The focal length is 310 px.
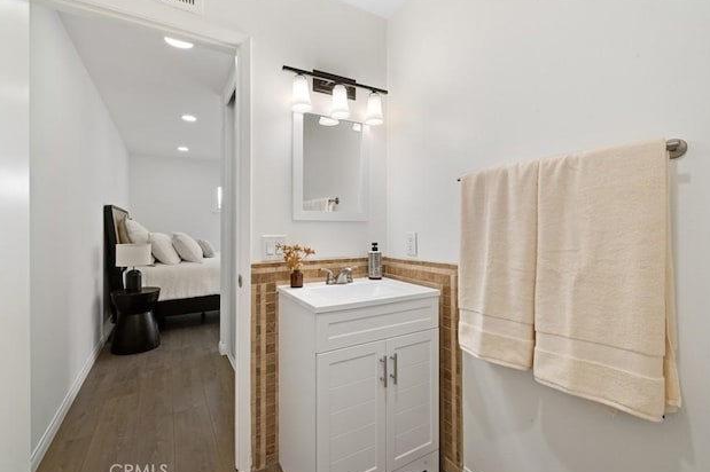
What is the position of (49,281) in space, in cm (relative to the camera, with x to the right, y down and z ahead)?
(-175, 26, 179)

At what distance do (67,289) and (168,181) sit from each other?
4.38 m

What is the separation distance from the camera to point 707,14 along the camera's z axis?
799mm

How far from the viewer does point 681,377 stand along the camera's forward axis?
845 mm

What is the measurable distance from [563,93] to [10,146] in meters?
1.96

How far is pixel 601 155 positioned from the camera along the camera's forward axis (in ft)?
3.00

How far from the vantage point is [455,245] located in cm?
151

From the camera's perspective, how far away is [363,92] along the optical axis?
6.27ft

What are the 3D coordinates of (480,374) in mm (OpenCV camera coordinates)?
(564, 622, 1391)

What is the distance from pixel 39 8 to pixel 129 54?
66cm

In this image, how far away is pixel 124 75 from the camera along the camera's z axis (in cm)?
264

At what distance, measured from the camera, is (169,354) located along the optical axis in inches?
116

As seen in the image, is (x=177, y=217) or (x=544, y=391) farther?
(x=177, y=217)

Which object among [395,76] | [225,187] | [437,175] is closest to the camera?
[437,175]

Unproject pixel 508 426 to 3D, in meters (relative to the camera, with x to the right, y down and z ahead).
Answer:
(0.64, 0.79, 1.27)

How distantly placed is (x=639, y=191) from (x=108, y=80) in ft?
12.3

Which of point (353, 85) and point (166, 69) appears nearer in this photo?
point (353, 85)

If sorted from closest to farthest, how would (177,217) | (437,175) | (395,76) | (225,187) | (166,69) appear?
(437,175) < (395,76) < (166,69) < (225,187) < (177,217)

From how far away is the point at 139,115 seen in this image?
3.63 meters

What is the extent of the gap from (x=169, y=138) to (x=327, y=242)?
4075 millimetres

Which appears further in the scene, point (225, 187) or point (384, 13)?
point (225, 187)

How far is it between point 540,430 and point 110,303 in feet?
14.0

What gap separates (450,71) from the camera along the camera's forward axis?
1550 millimetres
